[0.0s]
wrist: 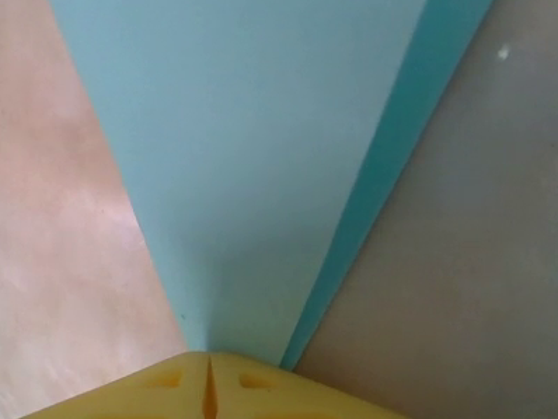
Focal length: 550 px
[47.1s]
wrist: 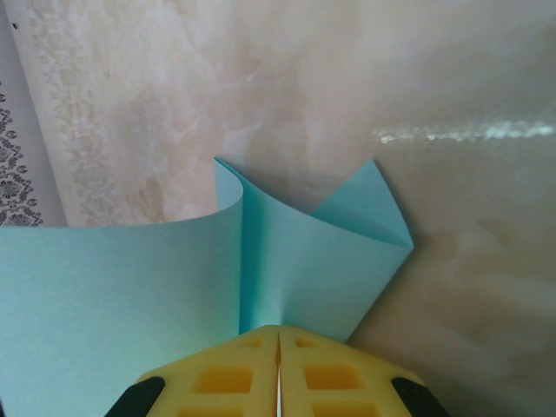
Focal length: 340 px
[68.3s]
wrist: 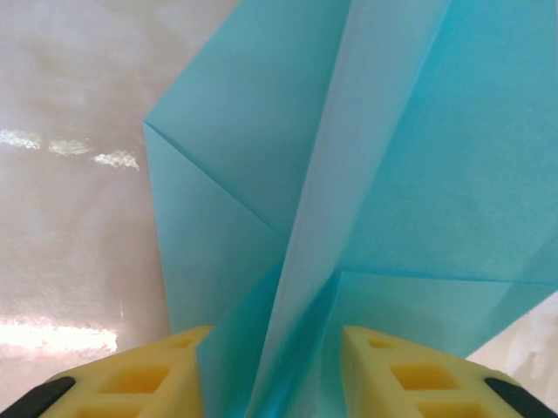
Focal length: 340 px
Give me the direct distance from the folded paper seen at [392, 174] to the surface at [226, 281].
5.4 cm
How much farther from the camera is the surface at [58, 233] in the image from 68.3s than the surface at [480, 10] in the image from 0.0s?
2.4 cm
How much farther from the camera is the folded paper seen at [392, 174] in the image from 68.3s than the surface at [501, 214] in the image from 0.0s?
2.3 cm
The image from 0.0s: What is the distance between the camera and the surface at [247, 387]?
7.9 cm
